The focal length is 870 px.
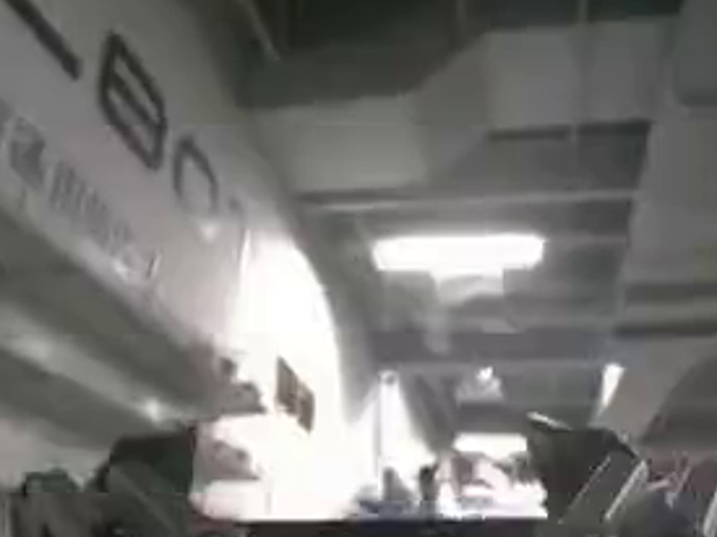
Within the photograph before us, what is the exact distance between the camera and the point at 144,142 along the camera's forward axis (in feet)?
13.46

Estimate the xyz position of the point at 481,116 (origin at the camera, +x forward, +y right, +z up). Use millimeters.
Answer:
(6391, 898, 1128)

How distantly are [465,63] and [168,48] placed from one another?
2.04m

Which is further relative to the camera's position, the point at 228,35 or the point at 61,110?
the point at 228,35

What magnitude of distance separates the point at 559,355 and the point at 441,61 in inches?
206.08

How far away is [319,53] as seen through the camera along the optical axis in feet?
18.73

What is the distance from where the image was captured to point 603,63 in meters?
5.67

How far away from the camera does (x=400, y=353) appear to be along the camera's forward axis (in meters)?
10.01

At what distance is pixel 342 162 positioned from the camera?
650.7 cm

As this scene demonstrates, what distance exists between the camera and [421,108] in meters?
5.70

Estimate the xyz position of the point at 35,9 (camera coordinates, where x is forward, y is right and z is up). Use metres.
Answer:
(3.137, -1.207, 0.965)

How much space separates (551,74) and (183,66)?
8.315ft

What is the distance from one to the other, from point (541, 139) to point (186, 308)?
3698 mm

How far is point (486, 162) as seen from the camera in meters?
7.17

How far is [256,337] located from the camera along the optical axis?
19.069ft

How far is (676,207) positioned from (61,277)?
537.4cm

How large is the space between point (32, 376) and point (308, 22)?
386.3cm

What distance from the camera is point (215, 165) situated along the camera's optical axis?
200.51 inches

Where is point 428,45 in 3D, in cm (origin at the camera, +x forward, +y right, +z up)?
(550.1, 44.4, 142.5)
